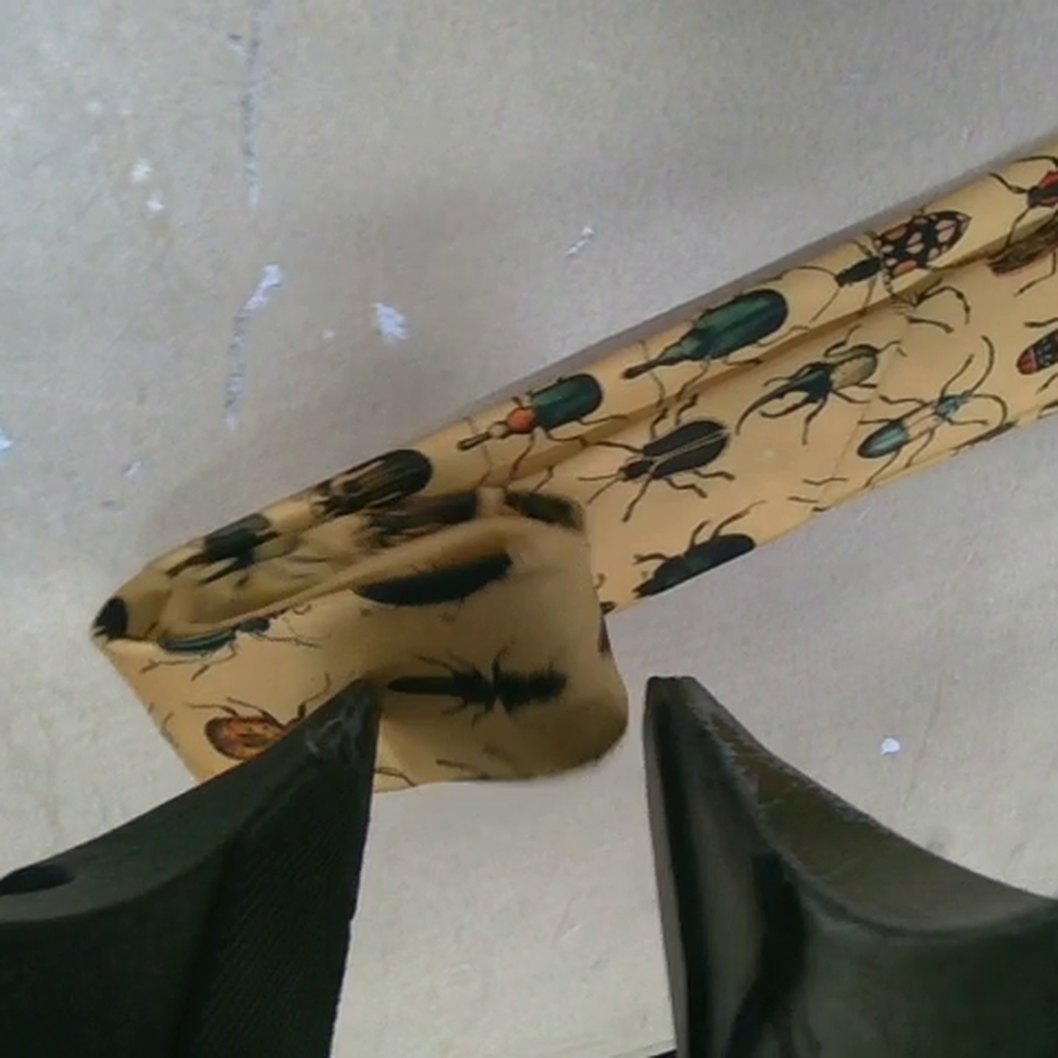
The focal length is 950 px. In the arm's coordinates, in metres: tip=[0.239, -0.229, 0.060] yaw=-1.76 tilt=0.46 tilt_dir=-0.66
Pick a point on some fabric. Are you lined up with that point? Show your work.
Fabric: pixel (430, 578)
Going straight down, the gripper lands at: (528, 698)
Gap right in the picture: about -0.014 m
Gap up in the picture: about 0.019 m
Picture right, in the arm's axes = (cos(yaw), sin(yaw)) = (cos(-1.76), sin(-1.76)) = (-0.188, -0.982)
Picture up, in the arm's axes = (-sin(yaw), cos(yaw)) = (0.982, -0.188)
Move = gap right * picture right + gap up * picture up = -0.014 * (-0.188, -0.982) + 0.019 * (0.982, -0.188) = (0.021, 0.010) m
New position = tip + move = (0.239, -0.229) + (0.021, 0.010) = (0.260, -0.219) m
Distance to move = sqrt(0.021^2 + 0.010^2) = 0.023 m
Lined up (within 0.02 m)? 0.023 >= 0.02, so no
